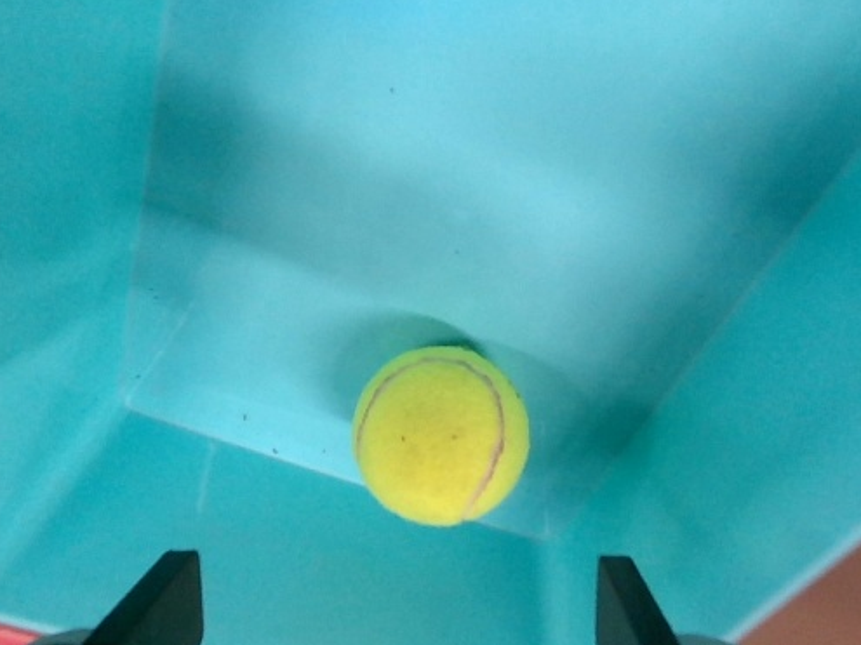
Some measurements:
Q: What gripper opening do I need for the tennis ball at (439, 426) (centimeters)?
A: 5.9 cm
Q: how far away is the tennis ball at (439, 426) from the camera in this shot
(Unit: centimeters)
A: 21.8 cm
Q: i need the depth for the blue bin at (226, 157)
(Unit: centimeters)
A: 22.1 cm
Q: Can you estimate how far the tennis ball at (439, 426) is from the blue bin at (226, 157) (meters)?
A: 0.113 m
